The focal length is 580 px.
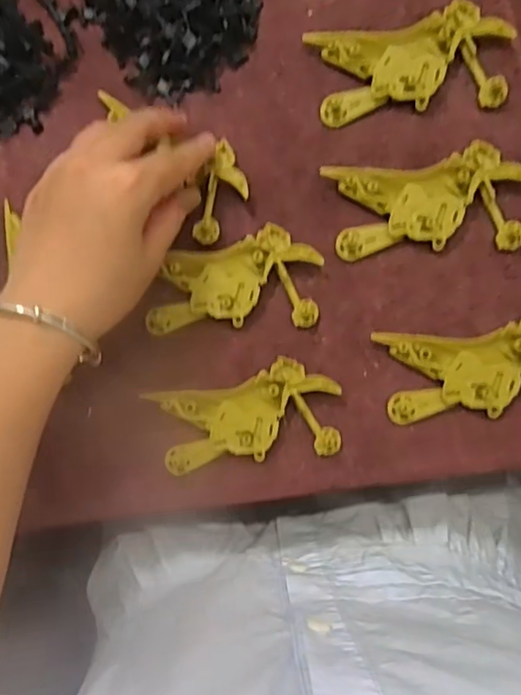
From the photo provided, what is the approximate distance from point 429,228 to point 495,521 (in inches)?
7.88

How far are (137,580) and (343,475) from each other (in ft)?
0.508

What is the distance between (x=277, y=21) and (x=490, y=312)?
0.670ft

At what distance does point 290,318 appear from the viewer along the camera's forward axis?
33.2cm

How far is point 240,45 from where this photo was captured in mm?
355

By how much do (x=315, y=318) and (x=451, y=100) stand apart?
0.139 m

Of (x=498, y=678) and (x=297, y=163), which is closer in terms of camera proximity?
(x=498, y=678)

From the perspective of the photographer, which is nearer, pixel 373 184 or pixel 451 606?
pixel 451 606

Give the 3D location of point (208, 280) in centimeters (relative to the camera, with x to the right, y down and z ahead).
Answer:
(-3.0, -3.6, 32.9)

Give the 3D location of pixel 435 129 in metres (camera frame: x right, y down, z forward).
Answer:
(0.095, -0.117, 0.346)

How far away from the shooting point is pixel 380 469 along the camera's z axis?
0.322 metres

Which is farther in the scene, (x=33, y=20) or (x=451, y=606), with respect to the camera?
(x=33, y=20)

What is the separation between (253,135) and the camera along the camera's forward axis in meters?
0.351

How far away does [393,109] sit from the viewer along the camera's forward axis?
0.350 meters

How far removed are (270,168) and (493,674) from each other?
0.276 metres

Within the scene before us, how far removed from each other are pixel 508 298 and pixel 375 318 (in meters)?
0.070

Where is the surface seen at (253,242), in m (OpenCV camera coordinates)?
(-0.005, -0.056, 0.331)

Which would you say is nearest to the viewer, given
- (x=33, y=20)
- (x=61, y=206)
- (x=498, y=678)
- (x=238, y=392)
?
(x=498, y=678)

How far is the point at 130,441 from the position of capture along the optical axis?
0.328m

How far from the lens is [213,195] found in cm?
33.8

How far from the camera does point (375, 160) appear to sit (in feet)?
1.140

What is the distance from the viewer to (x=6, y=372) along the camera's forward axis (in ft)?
0.827

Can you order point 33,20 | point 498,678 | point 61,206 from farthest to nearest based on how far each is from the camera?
point 33,20 > point 61,206 > point 498,678
